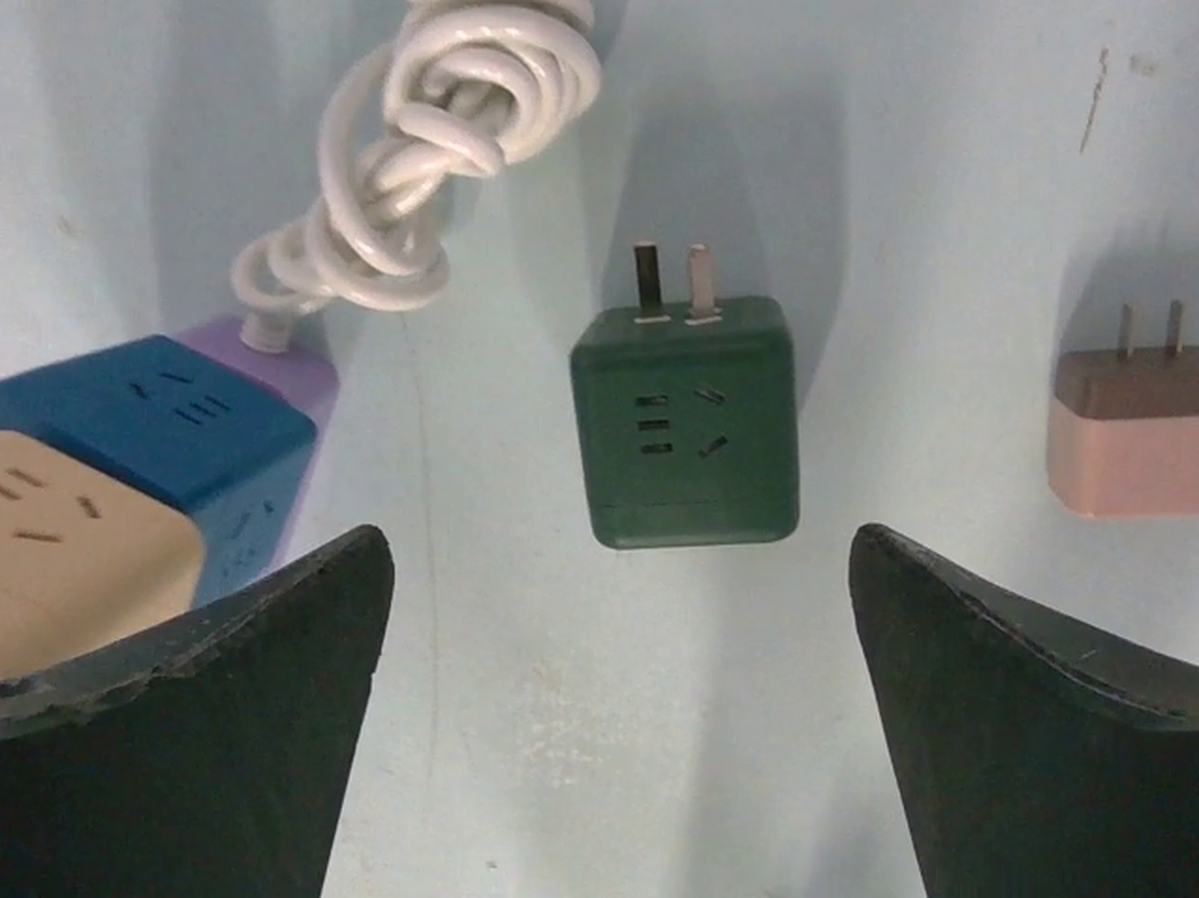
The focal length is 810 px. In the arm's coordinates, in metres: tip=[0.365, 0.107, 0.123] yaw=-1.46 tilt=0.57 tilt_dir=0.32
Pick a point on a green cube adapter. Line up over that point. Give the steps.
Green cube adapter: pixel (681, 372)
Spot straight below the gripper: (651, 440)
Gap right in the image ≈ 0.007 m
Gap up in the image ≈ 0.018 m
Image right, in the arm's axes = (cos(yaw), sin(yaw)) = (cos(-1.46), sin(-1.46)) = (0.111, -0.994)
Image up, in the arm's axes = (-sin(yaw), cos(yaw)) = (0.994, 0.111)
Move = gap right × image right + gap up × image up = 0.007 × (0.111, -0.994) + 0.018 × (0.994, 0.111) = (0.019, -0.005) m
Target = tip + move = (0.365, 0.107) + (0.019, -0.005) = (0.384, 0.102) m
Distance to move = √(0.019² + (-0.005)²) = 0.01965 m
Lined up to begin with (within 0.02 m)? 0.01965 < 0.02, so yes
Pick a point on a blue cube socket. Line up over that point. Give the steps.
Blue cube socket: pixel (140, 408)
Spot straight below the gripper: (651, 440)
Gap right in the image ≈ -0.129 m
Gap up in the image ≈ 0.010 m
Image right, in the arm's axes = (cos(yaw), sin(yaw)) = (cos(-1.46), sin(-1.46)) = (0.111, -0.994)
Image up, in the arm's axes = (-sin(yaw), cos(yaw)) = (0.994, 0.111)
Move = gap right × image right + gap up × image up = -0.129 × (0.111, -0.994) + 0.010 × (0.994, 0.111) = (-0.004, 0.129) m
Target = tip + move = (0.365, 0.107) + (-0.004, 0.129) = (0.361, 0.236) m
Distance to move = √((-0.004)² + 0.129²) = 0.129 m
Lined up to begin with (within 0.02 m)? 0.129 ≥ 0.02, so no
